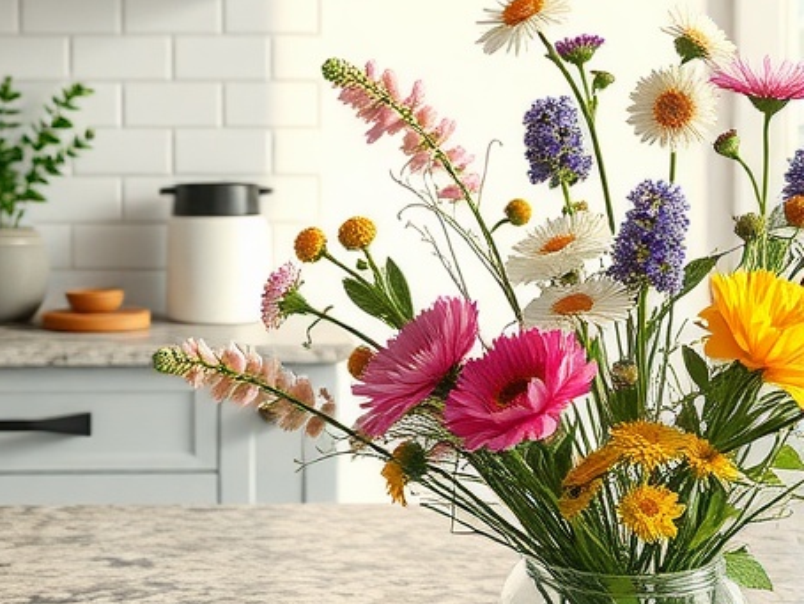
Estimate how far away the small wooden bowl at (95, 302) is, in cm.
314.1
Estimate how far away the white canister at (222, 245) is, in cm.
317.8
